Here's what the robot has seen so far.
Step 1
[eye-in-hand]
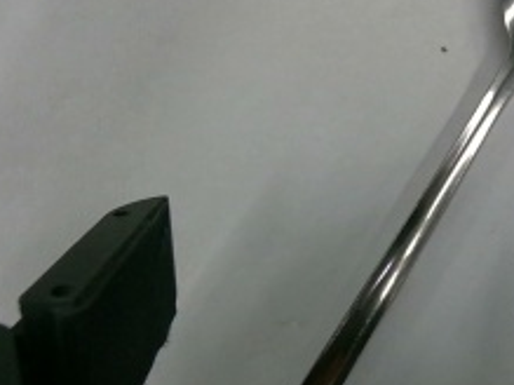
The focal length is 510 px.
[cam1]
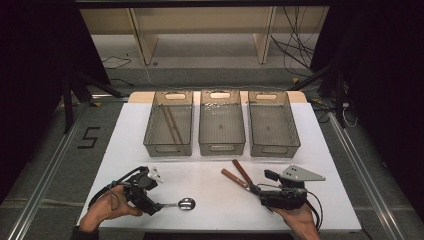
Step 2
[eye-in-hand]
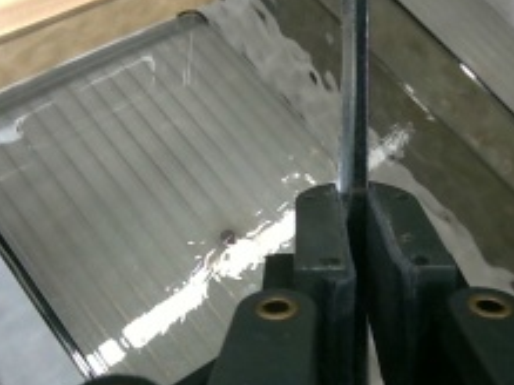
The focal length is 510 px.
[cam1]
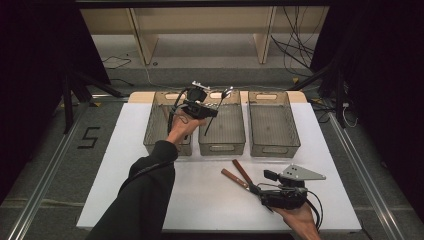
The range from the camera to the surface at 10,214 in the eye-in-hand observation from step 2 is 236 millimeters.
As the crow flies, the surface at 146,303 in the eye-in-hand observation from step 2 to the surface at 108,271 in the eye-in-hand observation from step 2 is 22 millimeters.
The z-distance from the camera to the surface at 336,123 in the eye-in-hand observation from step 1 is 132 millimeters.
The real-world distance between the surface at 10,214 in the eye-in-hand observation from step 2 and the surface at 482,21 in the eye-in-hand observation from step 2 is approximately 312 millimeters.
